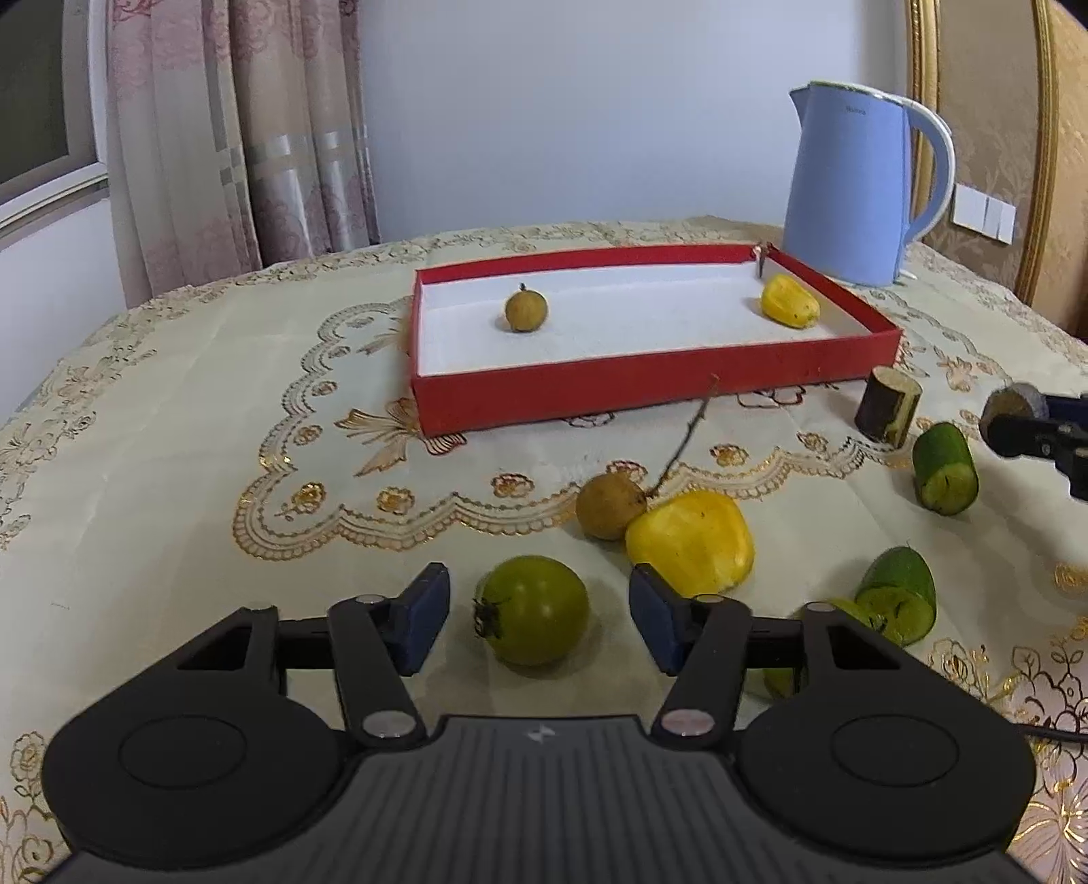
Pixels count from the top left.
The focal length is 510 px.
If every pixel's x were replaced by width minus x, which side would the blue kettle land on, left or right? left
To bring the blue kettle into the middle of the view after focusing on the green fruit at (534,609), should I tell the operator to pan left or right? right
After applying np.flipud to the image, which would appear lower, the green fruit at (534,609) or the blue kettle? the blue kettle
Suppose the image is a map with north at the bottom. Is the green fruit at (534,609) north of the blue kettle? yes
